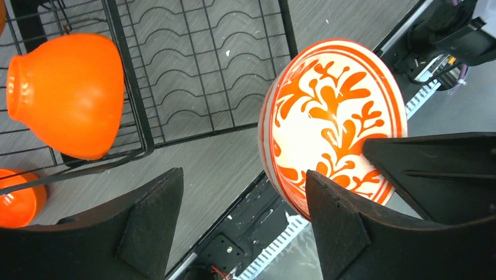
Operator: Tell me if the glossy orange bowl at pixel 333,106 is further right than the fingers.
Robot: yes
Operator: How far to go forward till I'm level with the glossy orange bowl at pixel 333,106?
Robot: 0.060 m
